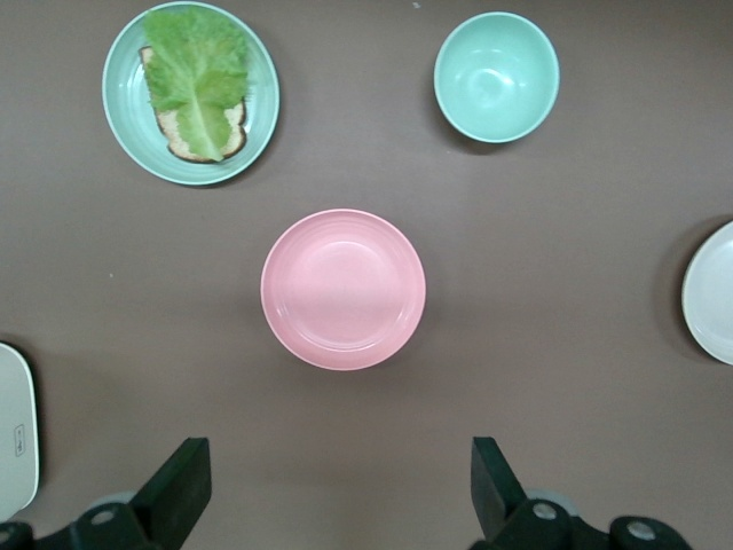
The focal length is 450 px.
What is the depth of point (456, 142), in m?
0.541
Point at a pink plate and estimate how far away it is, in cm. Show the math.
Location: (345, 289)
Endpoints: (260, 289), (426, 289)
Size in pixels = 426 - 260 = 166 px
Physical size ≈ 20.2 cm
Distance from the camera = focal length × physical size / size in pixels = 450 × 20.2 / 166 = 54.8 cm
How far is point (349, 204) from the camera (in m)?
0.552
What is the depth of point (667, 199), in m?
0.552
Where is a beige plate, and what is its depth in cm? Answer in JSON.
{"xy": [712, 293], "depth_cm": 55.2}
